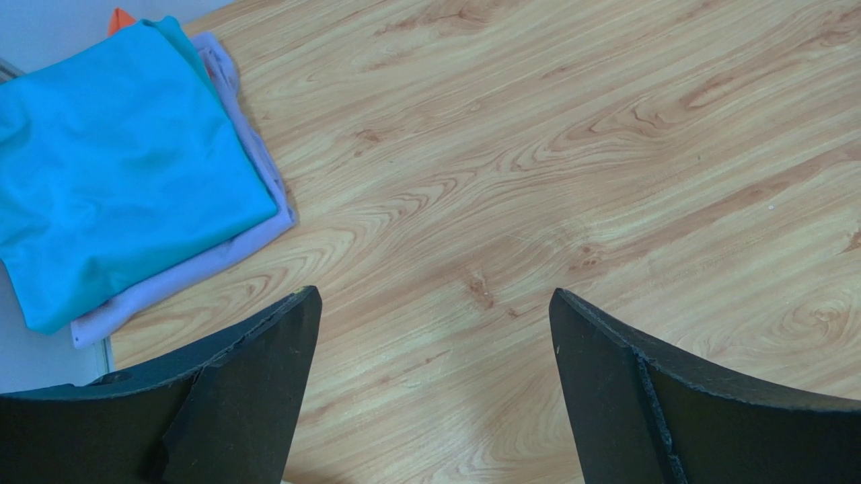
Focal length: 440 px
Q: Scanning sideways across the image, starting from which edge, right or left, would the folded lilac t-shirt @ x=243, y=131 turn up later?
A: Right.
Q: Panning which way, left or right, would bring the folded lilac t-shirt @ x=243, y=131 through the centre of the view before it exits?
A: Left.
